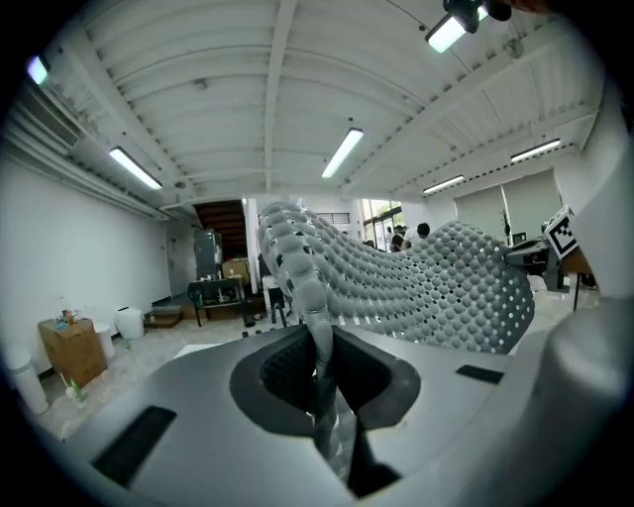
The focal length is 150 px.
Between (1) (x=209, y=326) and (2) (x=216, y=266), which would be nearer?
(1) (x=209, y=326)

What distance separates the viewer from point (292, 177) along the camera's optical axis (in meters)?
2.979

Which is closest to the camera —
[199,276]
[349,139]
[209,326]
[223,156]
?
[349,139]

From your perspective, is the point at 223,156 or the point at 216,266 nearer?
the point at 223,156

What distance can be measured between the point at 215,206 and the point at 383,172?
4.016 meters

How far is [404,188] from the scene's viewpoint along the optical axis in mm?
3626

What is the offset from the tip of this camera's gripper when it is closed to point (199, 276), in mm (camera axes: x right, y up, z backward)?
(-2571, -494, -2658)

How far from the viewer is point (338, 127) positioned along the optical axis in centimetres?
165.5

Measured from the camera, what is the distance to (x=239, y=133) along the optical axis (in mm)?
1499

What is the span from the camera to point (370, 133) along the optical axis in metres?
1.767

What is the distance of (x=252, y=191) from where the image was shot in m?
2.906

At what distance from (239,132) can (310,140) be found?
990 millimetres

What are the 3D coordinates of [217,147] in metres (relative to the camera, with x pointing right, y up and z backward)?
(-1.406, 1.489, -1.631)

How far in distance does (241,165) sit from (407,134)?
2.649 metres

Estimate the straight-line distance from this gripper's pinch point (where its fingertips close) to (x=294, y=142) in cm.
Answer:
244.8

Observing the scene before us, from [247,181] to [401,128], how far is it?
2920 mm

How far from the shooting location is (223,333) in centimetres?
206.5

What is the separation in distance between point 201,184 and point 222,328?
280.0 cm

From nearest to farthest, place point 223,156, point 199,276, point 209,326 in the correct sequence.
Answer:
point 223,156, point 209,326, point 199,276

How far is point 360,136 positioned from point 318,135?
0.632m

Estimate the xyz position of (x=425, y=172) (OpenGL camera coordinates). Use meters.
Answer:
(2.609, 1.904, -2.884)

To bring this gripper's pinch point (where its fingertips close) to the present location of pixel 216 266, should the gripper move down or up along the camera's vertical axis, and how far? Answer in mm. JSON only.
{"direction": "down", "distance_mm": 278}

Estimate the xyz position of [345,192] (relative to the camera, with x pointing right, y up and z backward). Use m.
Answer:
(0.704, 1.472, -3.526)

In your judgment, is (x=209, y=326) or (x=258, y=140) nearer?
(x=258, y=140)

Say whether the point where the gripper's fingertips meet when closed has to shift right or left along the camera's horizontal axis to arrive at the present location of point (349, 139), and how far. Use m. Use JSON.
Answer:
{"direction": "right", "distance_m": 0.388}

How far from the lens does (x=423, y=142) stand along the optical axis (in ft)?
6.028

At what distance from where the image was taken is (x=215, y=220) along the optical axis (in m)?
3.354
